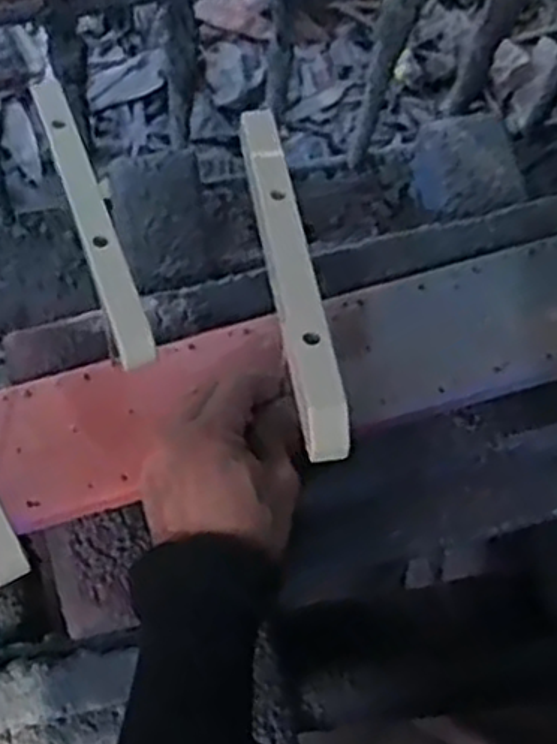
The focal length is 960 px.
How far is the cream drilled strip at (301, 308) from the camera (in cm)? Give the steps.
Opposite edges: (252, 111), (334, 462)
Actual size ≈ 16.0 cm
Size in the image = sqrt((334 - 252)^2 + (462 - 111)^2) = 360 px
Distance from the camera = focal length * actual size / size in the image = 960 * 16.0 / 360 = 42.7 cm
